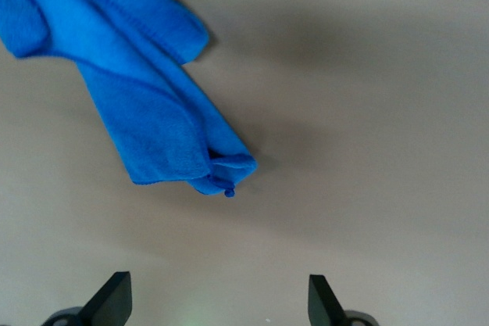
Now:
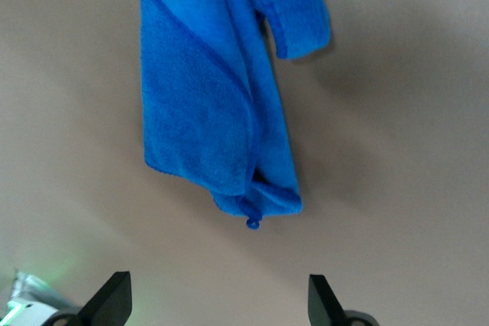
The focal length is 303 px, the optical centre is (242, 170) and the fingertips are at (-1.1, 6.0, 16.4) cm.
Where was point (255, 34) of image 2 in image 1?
[161, 56]
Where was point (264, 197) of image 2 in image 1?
[227, 168]
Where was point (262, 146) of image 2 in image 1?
[205, 131]
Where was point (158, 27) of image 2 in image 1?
[97, 80]
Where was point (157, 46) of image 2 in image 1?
[102, 94]
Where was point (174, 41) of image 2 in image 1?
[111, 84]
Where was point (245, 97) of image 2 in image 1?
[173, 100]
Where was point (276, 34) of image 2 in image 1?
[168, 51]
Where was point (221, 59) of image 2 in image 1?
[143, 82]
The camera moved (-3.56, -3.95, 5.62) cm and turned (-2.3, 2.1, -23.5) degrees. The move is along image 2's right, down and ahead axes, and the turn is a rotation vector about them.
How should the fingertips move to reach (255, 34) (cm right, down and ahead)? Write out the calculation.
In image 1: (161, 56)
Lens distortion: small
Without the rotation = (161, 56) rotated by (2.3, -2.1, 23.5) degrees = (204, 15)
Disparity in x = 204 - 255 = -51 px
Pixels from centre = 204 - 242 = -38 px
Depth = (focal length * move right - pixels from centre * move ahead) / disparity = (303 * (-3.56) - (-38) * 5.62) / (-51) = (-1078.68 - (-213.56)) / (-51) = -865.12 / (-51) = 17.0 cm
Right of the camera = (x - centre x) * depth / focal length = (255 - 242) * 17.0 / 303 = 0.7 cm
Down from the camera = (y - centre y) * depth / focal length = (34 - 170) * 17.0 / 303 = -7.6 cm
From the fingertips = (right, down, depth) - fingertips = (0.7, -7.6, 17.0) - (-1.1, 6.0, 16.4) = (1.8, -13.6, 0.6) cm
Between the fingers? no
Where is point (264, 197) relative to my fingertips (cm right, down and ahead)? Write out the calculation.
In image 1: (227, 168)
Lens distortion: small
Without the rotation = (227, 168) rotated by (2.3, -2.1, 23.5) degrees = (221, 148)
Disparity in y = 148 - 197 = -49 px
Pixels from centre = 148 - 170 = -22 px
Depth = (focal length * move down - pixels from centre * move ahead) / disparity = (303 * (-3.95) - (-22) * 5.62) / (-49) = (-1196.85 - (-123.64)) / (-49) = -1073.21 / (-49) = 21.9 cm
Right of the camera = (x - centre x) * depth / focal length = (264 - 242) * 21.9 / 303 = 1.6 cm
Down from the camera = (y - centre y) * depth / focal length = (197 - 170) * 21.9 / 303 = 2.0 cm
From the fingertips = (right, down, depth) - fingertips = (1.6, 2.0, 21.9) - (-1.1, 6.0, 16.4) = (2.7, -4.0, 5.5) cm
Between the fingers? no
